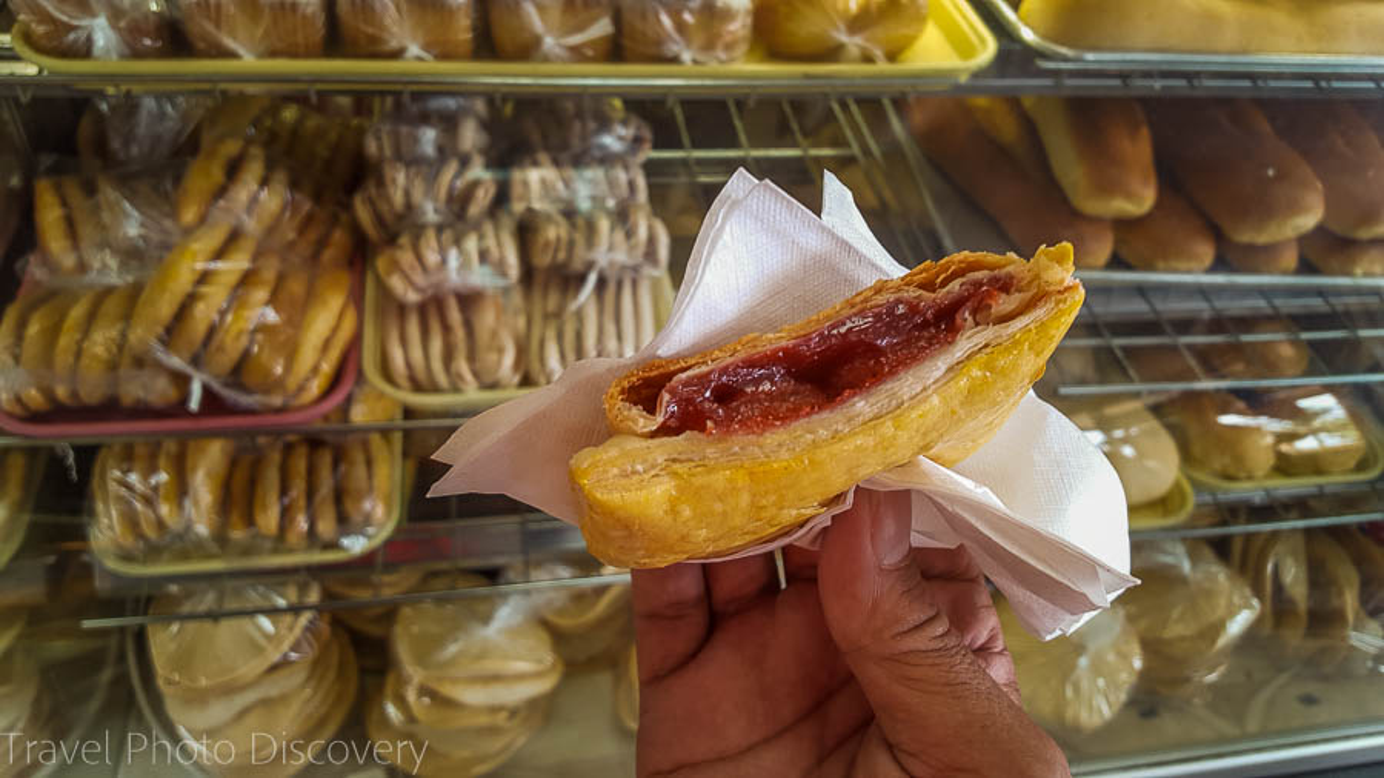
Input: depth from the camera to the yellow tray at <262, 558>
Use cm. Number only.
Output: 70.0
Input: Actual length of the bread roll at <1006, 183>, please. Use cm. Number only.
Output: 18.9
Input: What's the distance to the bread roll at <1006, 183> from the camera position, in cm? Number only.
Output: 78.4
